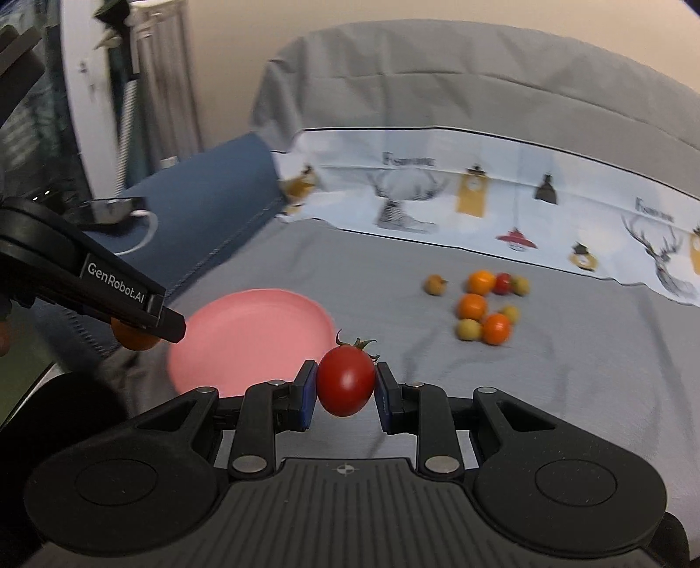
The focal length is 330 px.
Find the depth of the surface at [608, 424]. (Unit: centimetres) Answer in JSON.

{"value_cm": 25}

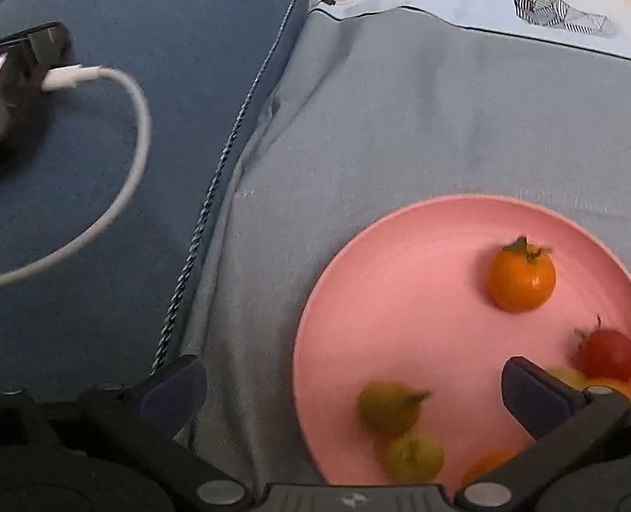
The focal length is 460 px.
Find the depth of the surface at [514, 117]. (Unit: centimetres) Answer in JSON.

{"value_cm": 31}

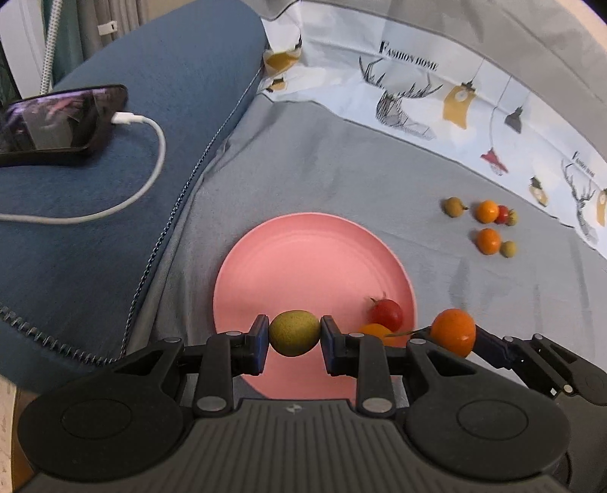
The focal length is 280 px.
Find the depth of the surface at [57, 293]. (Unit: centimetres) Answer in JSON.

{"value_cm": 13}

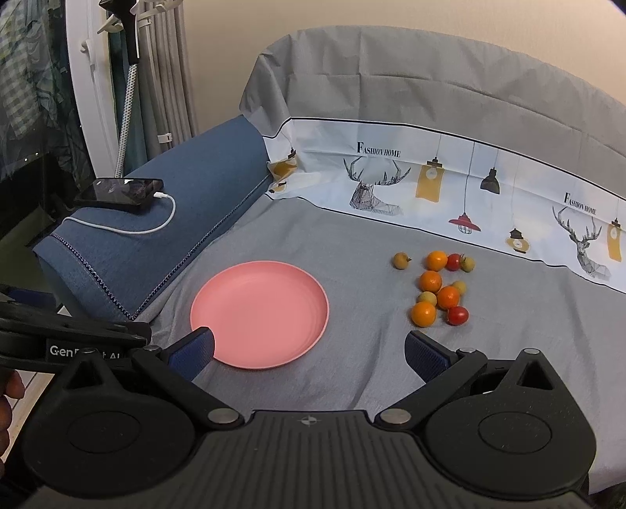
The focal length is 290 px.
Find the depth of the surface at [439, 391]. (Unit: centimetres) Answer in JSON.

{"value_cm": 7}

